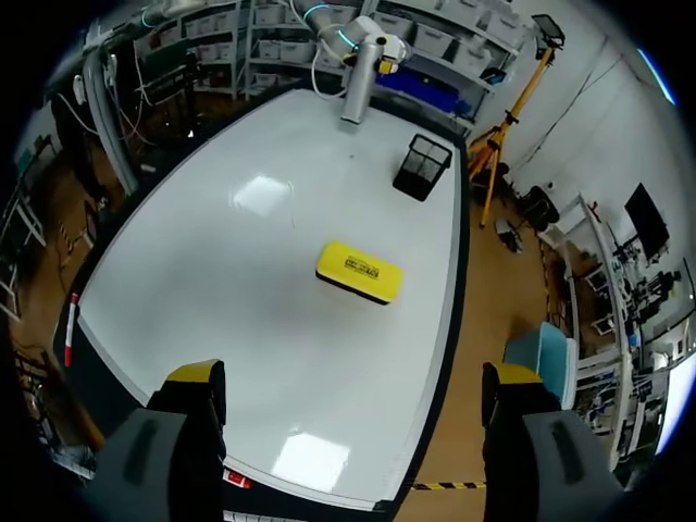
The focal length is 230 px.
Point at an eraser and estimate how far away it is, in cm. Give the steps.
Position in the image: (359, 273)
Edges: (319, 255), (399, 289)
Size in the image = √((399 - 319)² + (289 - 255)²) = 87 px
True size ≈ 11.3 cm
Distance = focal length · true size / size in the image = 230 · 11.3 / 87 = 29.9 cm
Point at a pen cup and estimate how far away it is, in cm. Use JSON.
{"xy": [423, 165], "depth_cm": 36.4}
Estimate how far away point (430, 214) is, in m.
0.41
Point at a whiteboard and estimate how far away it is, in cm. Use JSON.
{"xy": [273, 196], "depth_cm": 35.4}
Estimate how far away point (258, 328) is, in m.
0.26
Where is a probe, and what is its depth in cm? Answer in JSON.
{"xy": [358, 91], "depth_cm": 36.6}
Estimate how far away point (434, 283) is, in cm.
34.2
